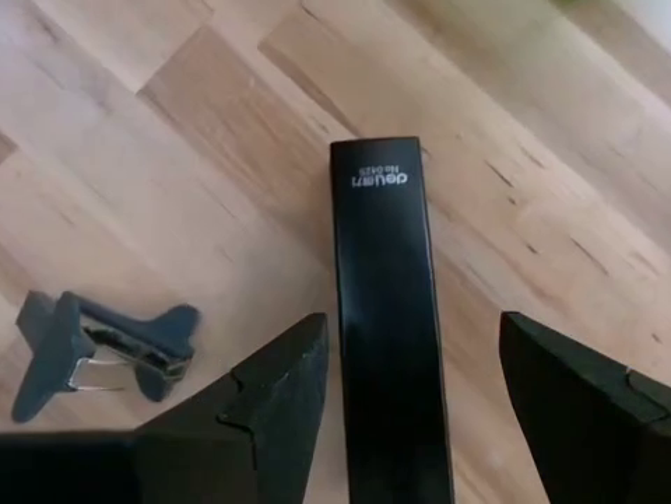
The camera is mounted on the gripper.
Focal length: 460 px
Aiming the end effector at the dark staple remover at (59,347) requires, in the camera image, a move down.
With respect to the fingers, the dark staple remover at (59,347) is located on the left.
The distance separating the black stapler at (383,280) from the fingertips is 1 in.
